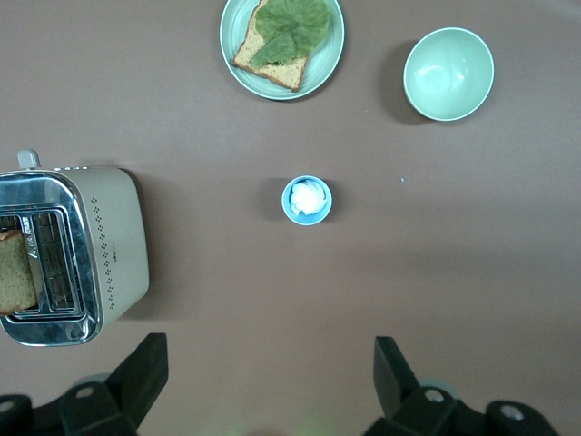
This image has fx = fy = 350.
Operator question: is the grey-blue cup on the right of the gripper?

yep

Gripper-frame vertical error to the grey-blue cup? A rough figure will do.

up by 3 cm

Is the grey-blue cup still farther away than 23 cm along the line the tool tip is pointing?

yep

